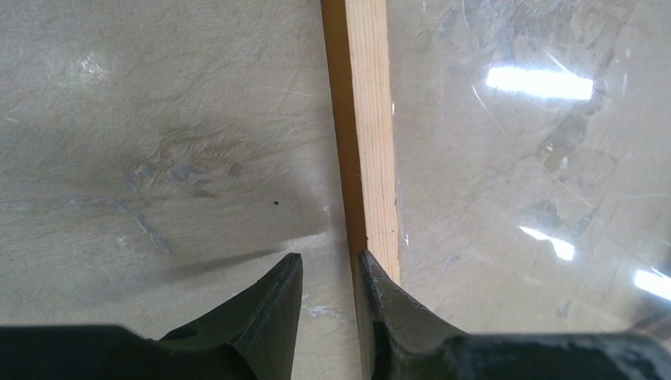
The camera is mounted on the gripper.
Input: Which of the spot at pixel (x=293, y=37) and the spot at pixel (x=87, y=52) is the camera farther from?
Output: the spot at pixel (x=293, y=37)
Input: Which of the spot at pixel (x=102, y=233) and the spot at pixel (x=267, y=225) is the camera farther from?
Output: the spot at pixel (x=267, y=225)
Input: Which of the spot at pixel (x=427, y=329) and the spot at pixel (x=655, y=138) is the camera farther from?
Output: the spot at pixel (x=655, y=138)
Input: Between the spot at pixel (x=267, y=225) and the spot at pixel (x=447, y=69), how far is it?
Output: around 10.1 cm
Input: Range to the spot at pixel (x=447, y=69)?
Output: around 16.1 cm
